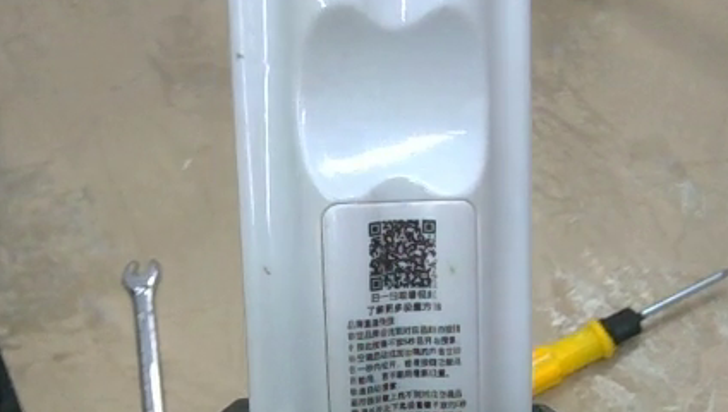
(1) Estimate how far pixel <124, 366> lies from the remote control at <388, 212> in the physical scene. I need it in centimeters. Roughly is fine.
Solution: Roughly 32 centimeters in a straight line.
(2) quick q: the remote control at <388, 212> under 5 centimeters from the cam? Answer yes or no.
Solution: No
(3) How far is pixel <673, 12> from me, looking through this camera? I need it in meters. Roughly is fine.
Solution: 0.43 meters, roughly.
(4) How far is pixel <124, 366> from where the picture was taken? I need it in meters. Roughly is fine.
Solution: Close to 0.40 meters.
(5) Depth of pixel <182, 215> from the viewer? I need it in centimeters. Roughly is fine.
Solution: The camera is 44 centimeters from pixel <182, 215>.
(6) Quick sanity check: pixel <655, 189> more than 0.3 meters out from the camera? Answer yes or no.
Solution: Yes
